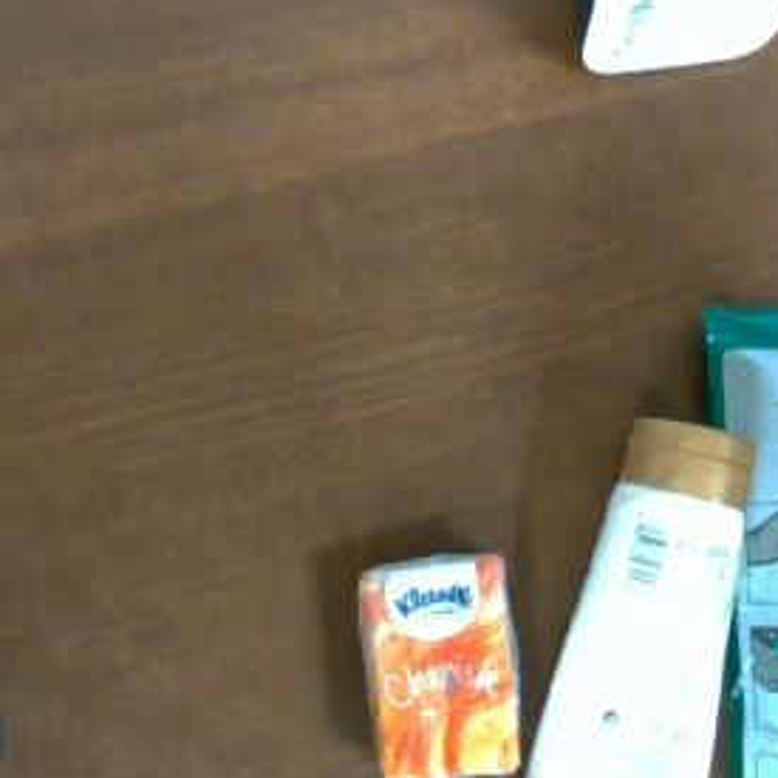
Prompt: check: width of the orange box < 3 cm?
Response: No

Prompt: So how far away from us is the orange box in this picture?
Response: Approx. 33.6 cm

Prompt: how long is the orange box actually, not in the image
Response: Approx. 7.7 cm

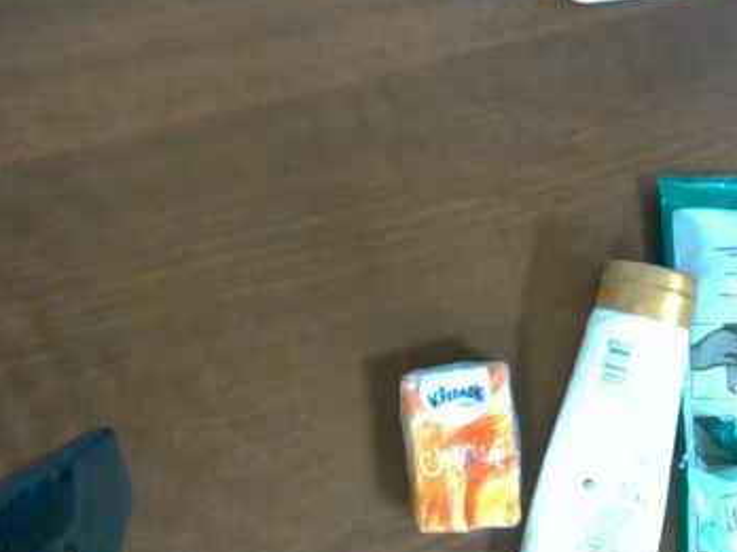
Prompt: So how far away from us is the orange box in this picture?
Response: Approx. 33.6 cm

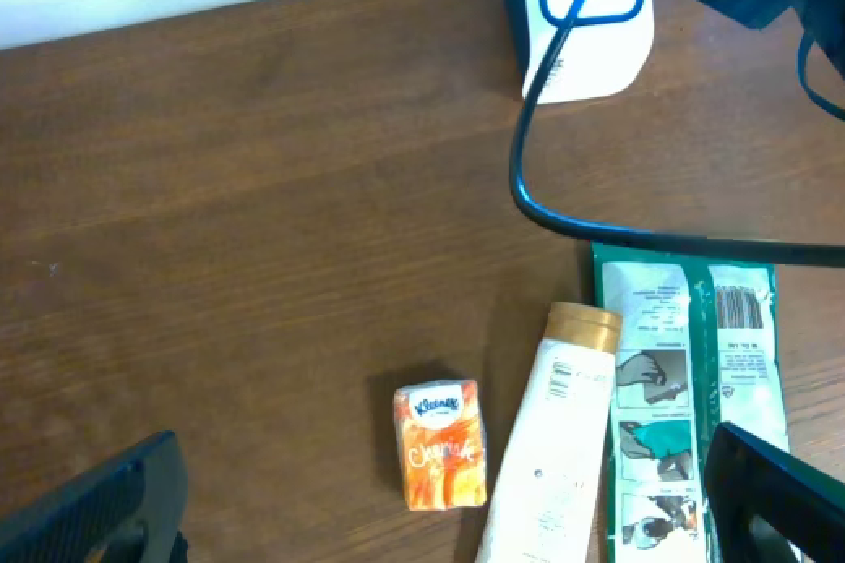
Prompt: So how far away from us is the orange box in this picture?
Response: Approx. 33.6 cm

